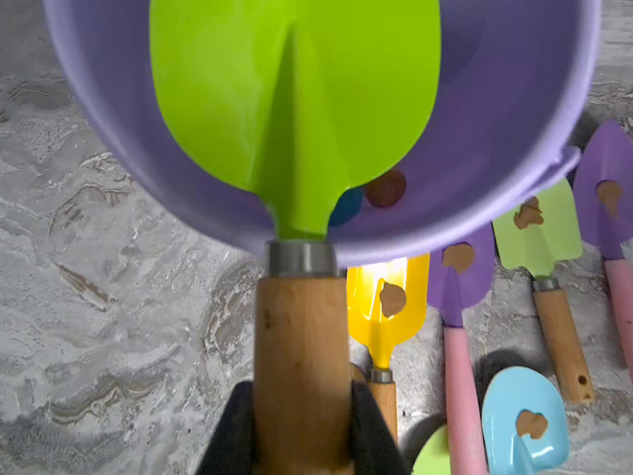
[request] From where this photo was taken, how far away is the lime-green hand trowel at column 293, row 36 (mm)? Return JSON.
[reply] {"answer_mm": 90}
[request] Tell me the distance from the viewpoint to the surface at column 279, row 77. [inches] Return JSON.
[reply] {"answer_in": 3.6}
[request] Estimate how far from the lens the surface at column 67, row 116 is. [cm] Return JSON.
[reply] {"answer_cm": 27.9}
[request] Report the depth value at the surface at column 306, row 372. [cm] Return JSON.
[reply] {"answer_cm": 7.6}
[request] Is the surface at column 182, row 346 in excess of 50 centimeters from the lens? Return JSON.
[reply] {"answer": false}
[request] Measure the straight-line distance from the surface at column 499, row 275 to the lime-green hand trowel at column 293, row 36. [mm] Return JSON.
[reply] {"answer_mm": 294}
